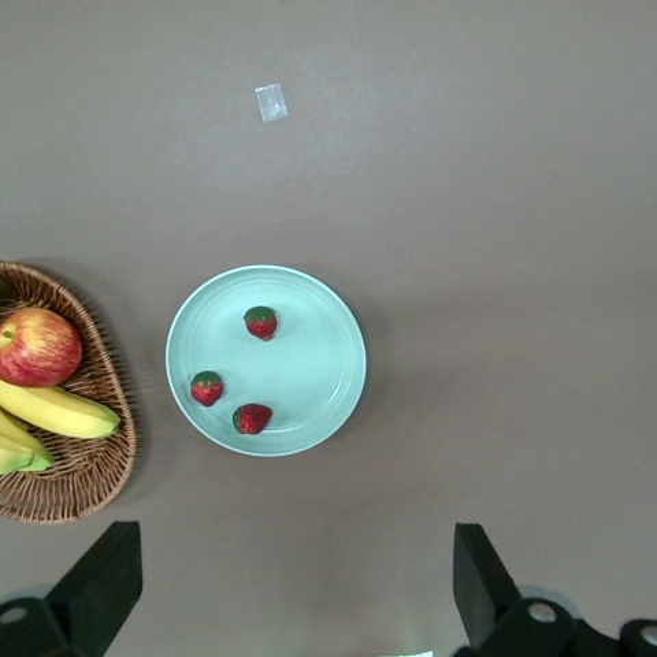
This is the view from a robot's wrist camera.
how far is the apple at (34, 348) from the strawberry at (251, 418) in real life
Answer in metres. 0.206 m.
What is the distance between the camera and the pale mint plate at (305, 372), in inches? 21.6 in.
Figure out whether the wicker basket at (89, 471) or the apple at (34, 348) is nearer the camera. The apple.
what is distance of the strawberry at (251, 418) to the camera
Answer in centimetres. 53.1 cm.
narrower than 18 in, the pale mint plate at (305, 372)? Yes.
